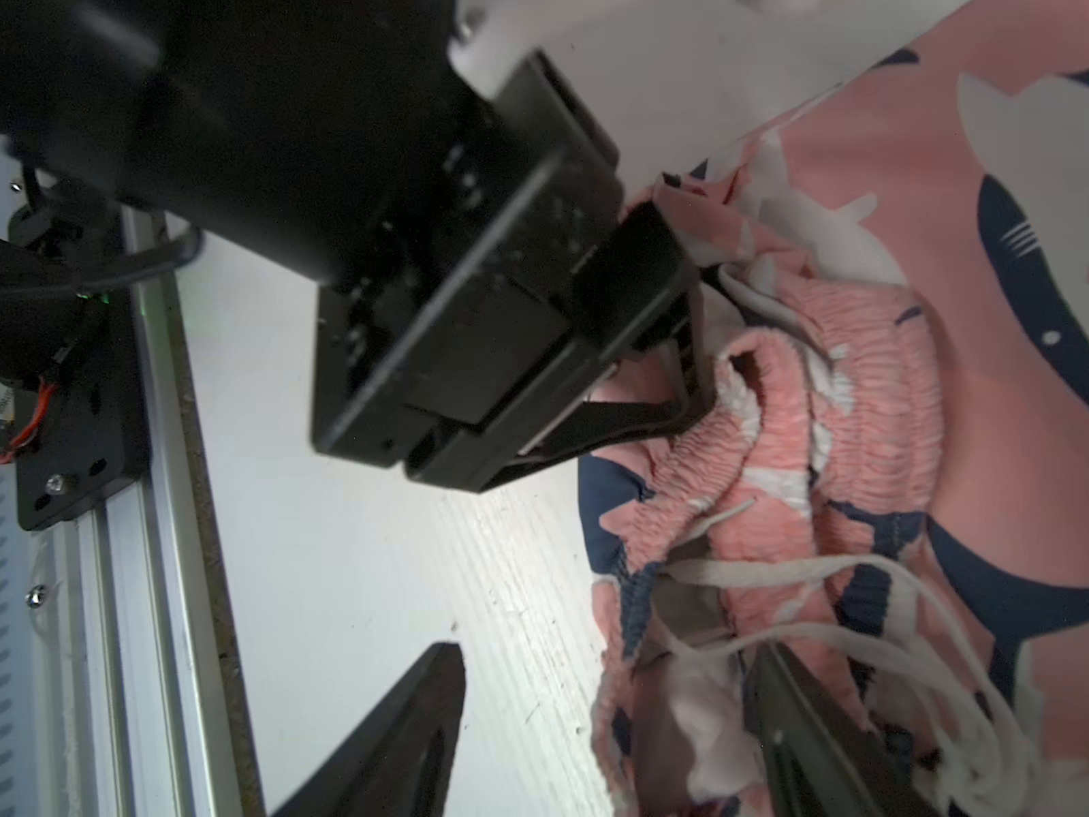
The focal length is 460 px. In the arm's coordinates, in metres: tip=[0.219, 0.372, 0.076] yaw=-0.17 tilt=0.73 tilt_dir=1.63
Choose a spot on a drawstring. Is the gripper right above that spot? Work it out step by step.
Drawstring: pixel (786, 566)
Spot straight below the gripper: (623, 643)
Error right in the picture ≈ 0.042 m
Error up in the picture ≈ 0.017 m
Picture right, in the arm's axes = (cos(yaw), sin(yaw)) = (cos(-0.17), sin(-0.17)) = (0.986, -0.169)
Picture up, in the arm's axes = (-sin(yaw), cos(yaw)) = (0.169, 0.986)
Move = error right · picture right + error up · picture up = 0.042 · (0.986, -0.169) + 0.017 · (0.169, 0.986) = (0.044, 0.010) m
Goal = tip + move = (0.219, 0.372) + (0.044, 0.010) = (0.263, 0.382) m
Length of the move = √(0.044² + 0.010²) = 0.045 m
Lined up (within 0.02 m)? 0.045 ≥ 0.02, so no
